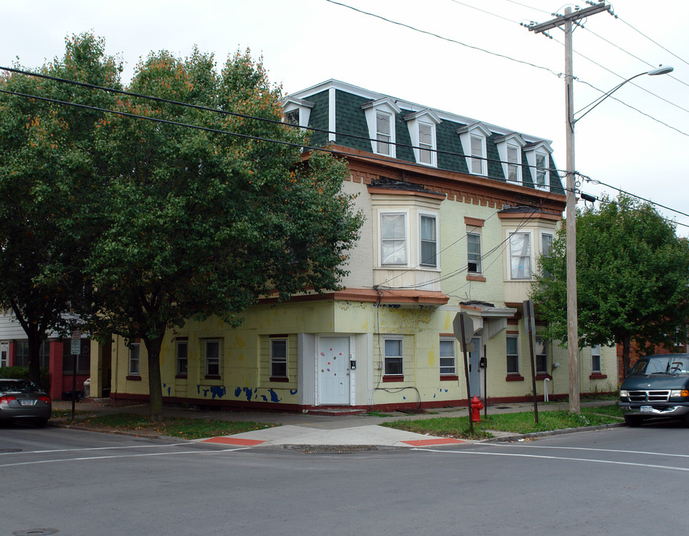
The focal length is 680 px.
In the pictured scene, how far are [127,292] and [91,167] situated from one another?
3.45 meters

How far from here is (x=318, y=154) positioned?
19.5 metres

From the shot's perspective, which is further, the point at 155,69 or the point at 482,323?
the point at 482,323

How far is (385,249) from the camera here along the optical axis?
22.0m

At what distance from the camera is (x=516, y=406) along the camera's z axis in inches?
912

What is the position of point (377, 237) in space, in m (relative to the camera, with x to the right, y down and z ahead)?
(1.07, -1.00, 21.91)

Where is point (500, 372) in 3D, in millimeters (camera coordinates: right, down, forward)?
(5737, 3847, 24922)

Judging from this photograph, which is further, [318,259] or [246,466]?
[318,259]

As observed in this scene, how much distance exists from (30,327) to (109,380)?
26.5 feet

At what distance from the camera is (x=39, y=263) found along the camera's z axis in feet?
63.7

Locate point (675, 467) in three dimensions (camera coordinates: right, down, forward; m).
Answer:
(5.30, 3.19, 10.84)

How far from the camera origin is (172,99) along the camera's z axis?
54.8 ft

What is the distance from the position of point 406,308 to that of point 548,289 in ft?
17.0

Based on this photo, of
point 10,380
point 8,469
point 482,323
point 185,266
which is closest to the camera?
point 8,469

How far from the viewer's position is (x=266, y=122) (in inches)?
671

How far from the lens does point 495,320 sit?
24.6m

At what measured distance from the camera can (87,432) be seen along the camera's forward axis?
18797 mm

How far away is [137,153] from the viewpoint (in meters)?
16.3

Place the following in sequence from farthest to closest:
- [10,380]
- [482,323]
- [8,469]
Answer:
[482,323] → [10,380] → [8,469]

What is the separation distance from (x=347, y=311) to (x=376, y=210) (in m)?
3.58

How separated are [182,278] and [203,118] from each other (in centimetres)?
424

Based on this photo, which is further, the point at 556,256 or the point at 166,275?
the point at 556,256

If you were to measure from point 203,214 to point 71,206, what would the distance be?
3.07 metres
